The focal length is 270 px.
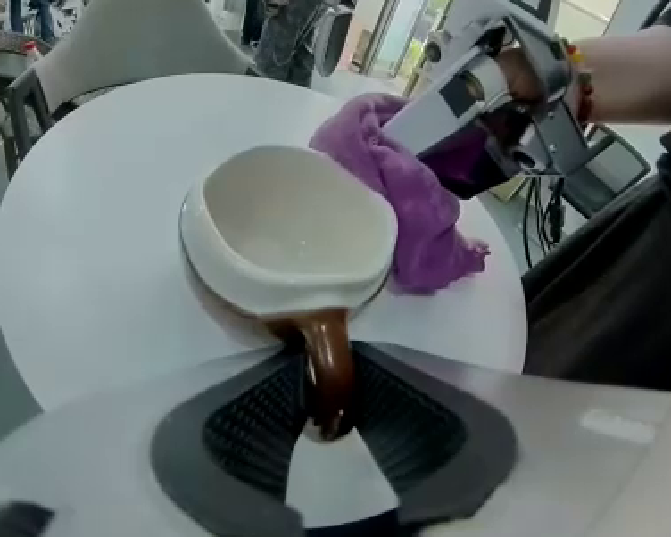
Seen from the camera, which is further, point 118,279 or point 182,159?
point 182,159

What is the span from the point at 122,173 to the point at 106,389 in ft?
0.50

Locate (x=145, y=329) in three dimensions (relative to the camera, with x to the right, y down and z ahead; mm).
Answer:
(-102, 36, 127)

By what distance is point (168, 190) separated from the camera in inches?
6.93

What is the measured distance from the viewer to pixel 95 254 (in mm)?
127

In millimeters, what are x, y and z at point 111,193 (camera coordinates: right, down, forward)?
(-159, -48, 149)

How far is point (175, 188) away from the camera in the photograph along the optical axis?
180mm

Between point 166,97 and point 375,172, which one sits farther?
point 166,97

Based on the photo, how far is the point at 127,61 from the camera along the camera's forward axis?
0.40 m

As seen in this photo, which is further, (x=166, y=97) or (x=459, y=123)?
(x=166, y=97)

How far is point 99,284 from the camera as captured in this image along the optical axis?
122mm

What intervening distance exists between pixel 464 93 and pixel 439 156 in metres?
0.05

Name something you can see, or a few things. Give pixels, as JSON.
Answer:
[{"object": "white mug", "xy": [286, 231]}]

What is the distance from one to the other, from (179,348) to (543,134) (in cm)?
24.4

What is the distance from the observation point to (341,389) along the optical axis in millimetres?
92

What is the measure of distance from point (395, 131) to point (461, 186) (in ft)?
0.25

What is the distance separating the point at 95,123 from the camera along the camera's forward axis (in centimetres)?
16.7

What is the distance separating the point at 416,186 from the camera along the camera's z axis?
142mm
